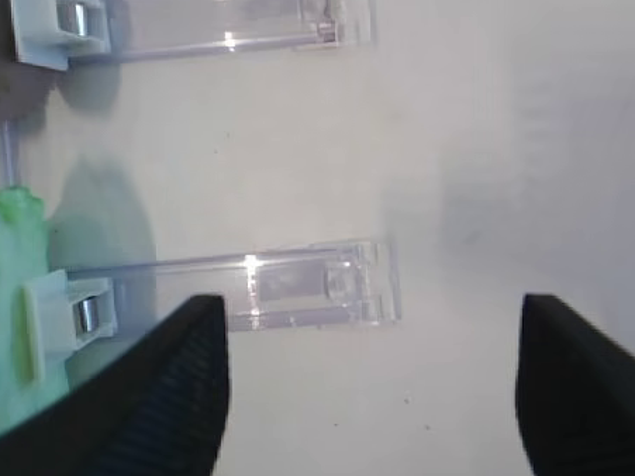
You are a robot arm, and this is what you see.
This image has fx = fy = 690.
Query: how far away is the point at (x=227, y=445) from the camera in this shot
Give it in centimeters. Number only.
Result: 32.5
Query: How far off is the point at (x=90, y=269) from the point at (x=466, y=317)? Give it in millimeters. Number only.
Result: 171
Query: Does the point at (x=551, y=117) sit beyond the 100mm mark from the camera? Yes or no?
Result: Yes
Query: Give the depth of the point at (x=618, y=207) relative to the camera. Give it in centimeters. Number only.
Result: 28.8
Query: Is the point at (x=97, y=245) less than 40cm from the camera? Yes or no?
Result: Yes
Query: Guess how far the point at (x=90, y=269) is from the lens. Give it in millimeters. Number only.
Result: 324
